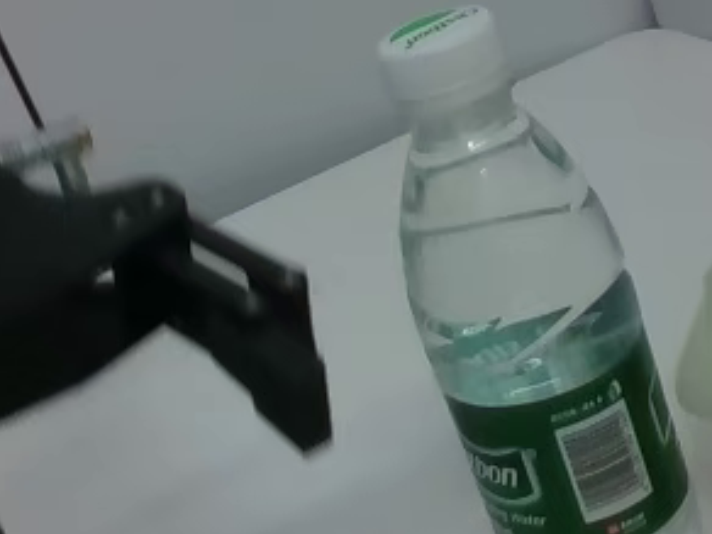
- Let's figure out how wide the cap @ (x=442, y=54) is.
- ~1.1 inches
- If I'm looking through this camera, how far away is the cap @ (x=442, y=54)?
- ~14.0 inches
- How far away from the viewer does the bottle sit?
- ~14.7 inches
